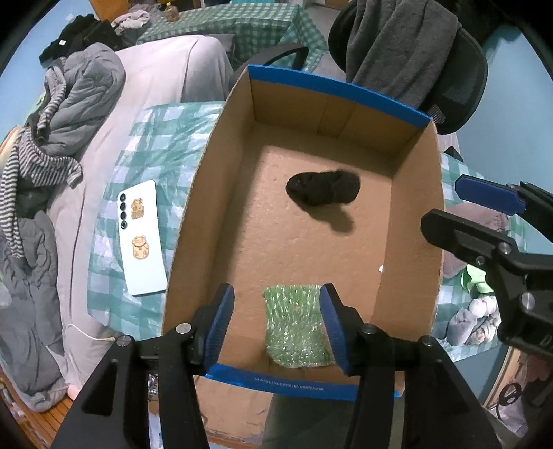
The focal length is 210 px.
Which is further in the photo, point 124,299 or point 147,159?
point 147,159

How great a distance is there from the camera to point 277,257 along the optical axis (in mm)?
261

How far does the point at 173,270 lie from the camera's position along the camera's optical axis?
0.15 m

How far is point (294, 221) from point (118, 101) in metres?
0.94

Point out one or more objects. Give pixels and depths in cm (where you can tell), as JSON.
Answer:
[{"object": "green bubble-wrap pouch", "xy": [297, 327], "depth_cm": 22.7}, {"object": "cardboard box", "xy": [221, 193], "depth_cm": 23.2}, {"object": "grey blanket", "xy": [408, 48]}, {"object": "white phone", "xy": [141, 238], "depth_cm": 25.7}]

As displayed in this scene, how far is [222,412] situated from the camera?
82.9 cm

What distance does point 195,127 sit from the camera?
0.944ft

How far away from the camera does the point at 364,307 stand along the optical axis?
0.825 ft

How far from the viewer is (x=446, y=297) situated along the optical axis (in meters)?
0.25

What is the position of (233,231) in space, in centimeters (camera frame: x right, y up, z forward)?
(-5.3, 0.2, 26.3)

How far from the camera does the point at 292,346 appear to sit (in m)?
0.22

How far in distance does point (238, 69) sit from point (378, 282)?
0.53m

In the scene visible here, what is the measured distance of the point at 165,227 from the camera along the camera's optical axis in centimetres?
26.5

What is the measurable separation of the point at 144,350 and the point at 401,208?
28.9 cm

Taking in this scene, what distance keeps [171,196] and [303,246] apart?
196 mm

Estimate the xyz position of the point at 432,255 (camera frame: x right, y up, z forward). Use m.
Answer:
(0.151, -0.021, 0.162)

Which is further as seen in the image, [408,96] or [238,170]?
[408,96]

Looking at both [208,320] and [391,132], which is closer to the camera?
[208,320]
